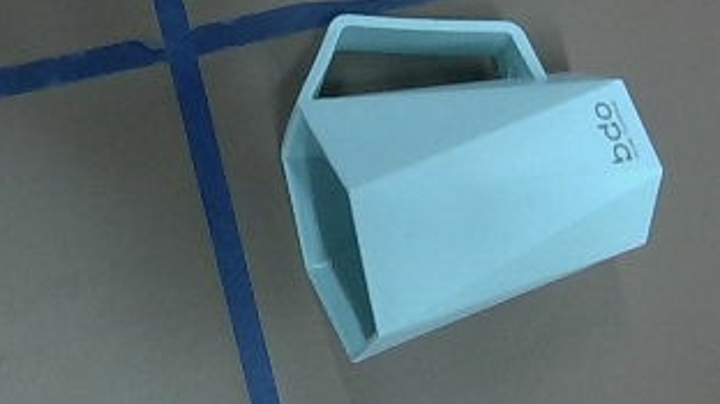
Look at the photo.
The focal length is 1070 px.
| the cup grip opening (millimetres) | 120 |
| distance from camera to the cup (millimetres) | 316 |
